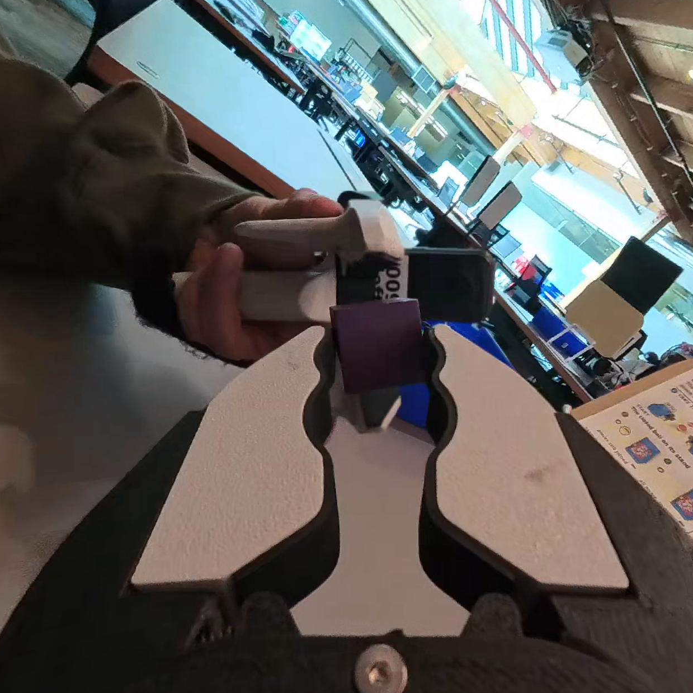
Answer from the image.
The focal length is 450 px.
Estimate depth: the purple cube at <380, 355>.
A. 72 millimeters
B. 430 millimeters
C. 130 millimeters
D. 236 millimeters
C.
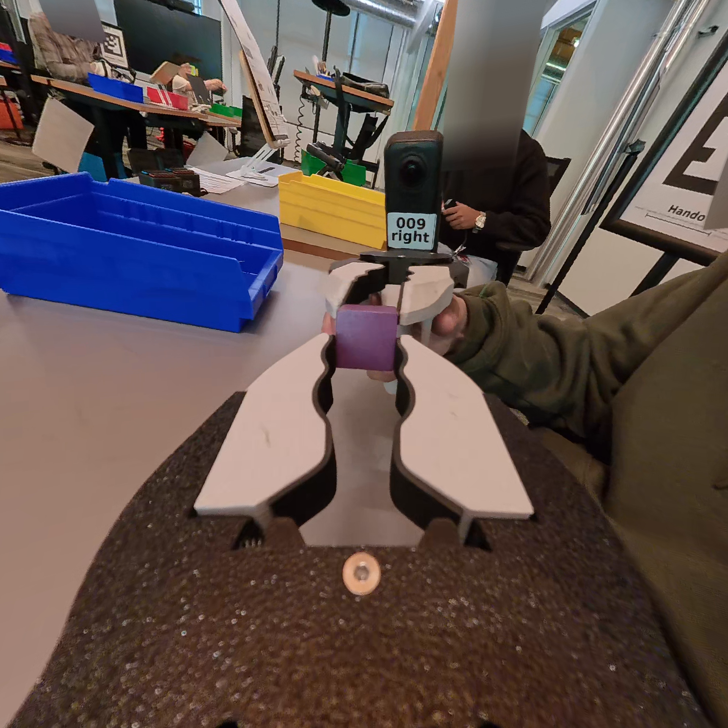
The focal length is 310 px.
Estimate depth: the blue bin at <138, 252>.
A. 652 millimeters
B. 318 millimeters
B.
